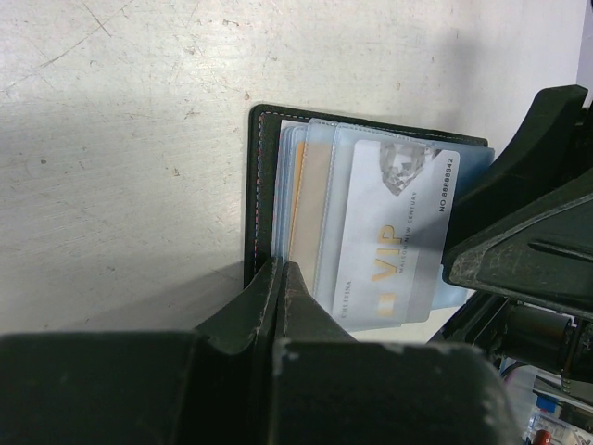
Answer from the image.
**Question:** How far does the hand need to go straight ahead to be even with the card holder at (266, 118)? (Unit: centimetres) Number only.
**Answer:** 3.8

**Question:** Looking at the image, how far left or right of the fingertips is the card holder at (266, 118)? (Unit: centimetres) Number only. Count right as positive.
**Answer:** -0.6

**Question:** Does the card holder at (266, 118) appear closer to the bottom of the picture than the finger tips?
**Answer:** no

